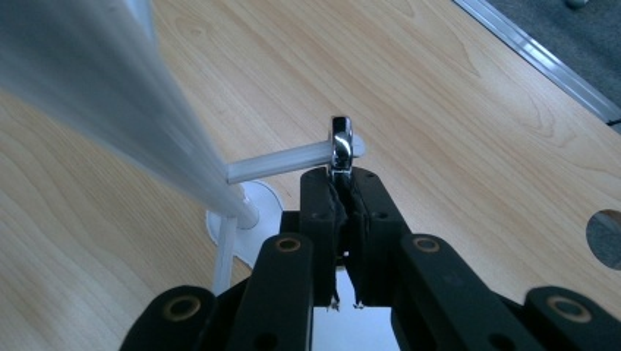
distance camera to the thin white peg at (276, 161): 10.3 cm.
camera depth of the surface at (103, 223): 24.6 cm.
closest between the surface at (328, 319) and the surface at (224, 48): The surface at (328, 319).
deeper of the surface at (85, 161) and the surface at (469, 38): The surface at (469, 38).
